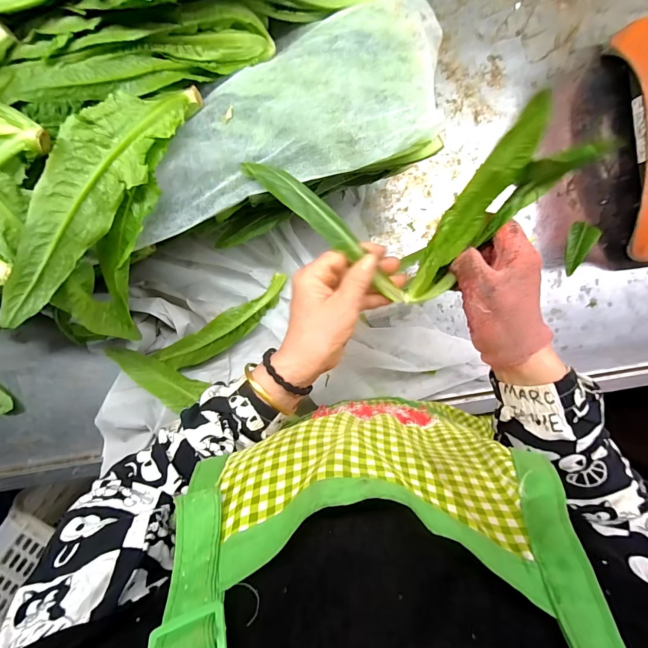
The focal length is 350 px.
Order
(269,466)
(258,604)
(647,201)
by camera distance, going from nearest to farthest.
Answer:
(258,604)
(269,466)
(647,201)

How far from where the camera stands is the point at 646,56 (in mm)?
392

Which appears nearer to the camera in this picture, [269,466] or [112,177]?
[269,466]

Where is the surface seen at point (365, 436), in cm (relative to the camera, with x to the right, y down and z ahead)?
(2.8, 7.6, 23.5)

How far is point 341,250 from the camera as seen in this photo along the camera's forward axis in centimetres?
30.9

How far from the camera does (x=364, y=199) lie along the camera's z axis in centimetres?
46.2

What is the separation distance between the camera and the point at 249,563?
0.534 feet

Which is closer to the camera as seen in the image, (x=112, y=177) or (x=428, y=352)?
(x=112, y=177)

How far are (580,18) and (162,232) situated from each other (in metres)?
0.591

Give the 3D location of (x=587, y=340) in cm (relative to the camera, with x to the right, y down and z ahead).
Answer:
(36.5, 2.3, 48.2)

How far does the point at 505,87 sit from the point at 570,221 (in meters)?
0.199

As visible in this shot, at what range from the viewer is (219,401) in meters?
0.303

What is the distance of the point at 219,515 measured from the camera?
7.41 inches

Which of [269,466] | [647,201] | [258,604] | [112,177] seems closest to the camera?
[258,604]

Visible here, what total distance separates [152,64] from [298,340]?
0.846 feet

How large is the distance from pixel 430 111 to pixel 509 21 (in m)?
0.299

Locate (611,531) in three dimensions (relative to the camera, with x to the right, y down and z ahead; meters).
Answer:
(0.209, 0.151, 0.253)

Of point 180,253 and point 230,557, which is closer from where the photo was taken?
point 230,557

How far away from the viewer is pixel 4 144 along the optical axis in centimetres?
25.3

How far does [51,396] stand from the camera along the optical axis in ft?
1.470

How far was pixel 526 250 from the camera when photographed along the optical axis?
0.924 ft

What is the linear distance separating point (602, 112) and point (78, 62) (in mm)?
621
